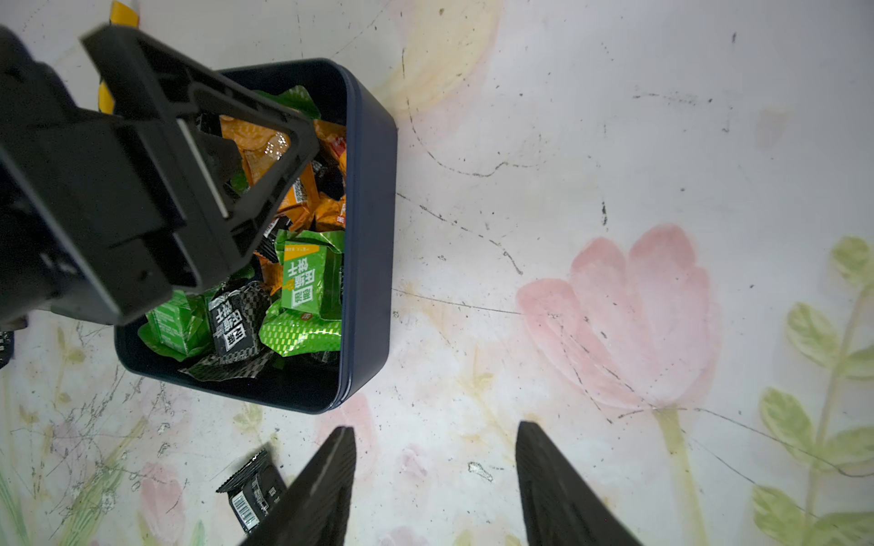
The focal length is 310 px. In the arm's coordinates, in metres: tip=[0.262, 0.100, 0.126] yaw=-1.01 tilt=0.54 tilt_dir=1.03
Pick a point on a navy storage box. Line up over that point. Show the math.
Navy storage box: at (307, 389)
Spot straight below the gripper: (478, 352)
Error right in the picture ≈ -0.107 m
Error up in the picture ≈ -0.021 m
Picture right, in the arm's axes = (cos(yaw), sin(yaw)) = (cos(-1.01), sin(-1.01)) = (0.532, -0.847)
Picture up, in the arm's axes = (-sin(yaw), cos(yaw)) = (0.847, 0.532)
Move = error right * picture right + error up * picture up = -0.107 * (0.532, -0.847) + (-0.021) * (0.847, 0.532) = (-0.075, 0.079) m
Target = tip + move = (0.262, 0.100) + (-0.075, 0.079) = (0.187, 0.179) m
Distance to move = sqrt((-0.075)^2 + 0.079^2) = 0.109 m
Lined up before moving (within 0.02 m)? 0.109 >= 0.02, so no
